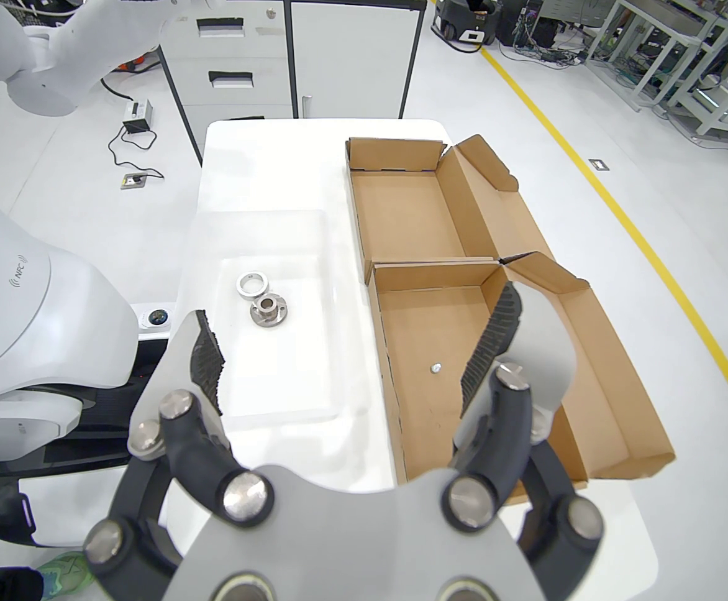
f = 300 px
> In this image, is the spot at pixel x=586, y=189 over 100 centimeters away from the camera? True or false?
True.
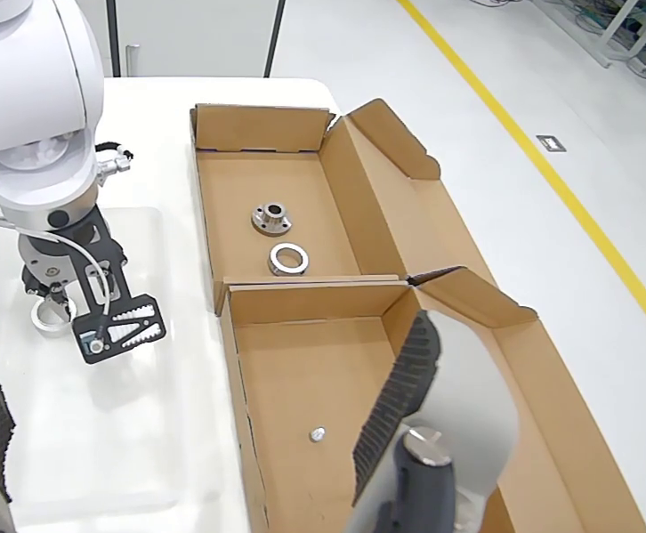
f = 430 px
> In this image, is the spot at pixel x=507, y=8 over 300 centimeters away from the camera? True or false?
True.
